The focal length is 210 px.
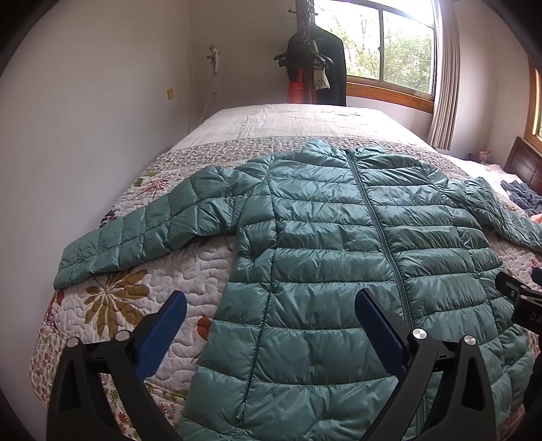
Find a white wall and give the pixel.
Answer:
(68,153)

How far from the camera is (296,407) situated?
12.2 cm

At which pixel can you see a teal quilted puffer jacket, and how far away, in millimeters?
[339,254], 228 millimeters

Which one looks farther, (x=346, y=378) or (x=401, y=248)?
(x=401, y=248)

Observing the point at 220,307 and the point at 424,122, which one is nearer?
the point at 220,307

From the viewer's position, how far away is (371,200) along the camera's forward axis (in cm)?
31.1

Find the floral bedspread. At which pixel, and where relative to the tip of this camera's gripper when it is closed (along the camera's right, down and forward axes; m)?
(112, 305), offset (-0.223, 0.070, 0.088)

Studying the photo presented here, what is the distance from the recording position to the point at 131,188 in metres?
0.455

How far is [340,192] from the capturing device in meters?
0.324

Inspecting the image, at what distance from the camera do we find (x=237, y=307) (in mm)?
194

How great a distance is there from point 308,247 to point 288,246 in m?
0.023

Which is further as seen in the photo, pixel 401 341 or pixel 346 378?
pixel 346 378

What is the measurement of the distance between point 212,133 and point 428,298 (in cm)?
81.4

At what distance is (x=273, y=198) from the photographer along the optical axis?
0.310m

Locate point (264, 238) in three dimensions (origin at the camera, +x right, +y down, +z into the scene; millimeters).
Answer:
(-8, 9, 253)

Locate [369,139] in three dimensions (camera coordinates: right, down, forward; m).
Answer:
(0.313, -0.289, 0.558)

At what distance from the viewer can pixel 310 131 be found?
64.2 centimetres

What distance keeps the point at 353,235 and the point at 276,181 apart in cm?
16.5

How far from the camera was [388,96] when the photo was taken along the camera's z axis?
147.1 cm

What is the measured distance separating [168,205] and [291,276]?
0.804ft
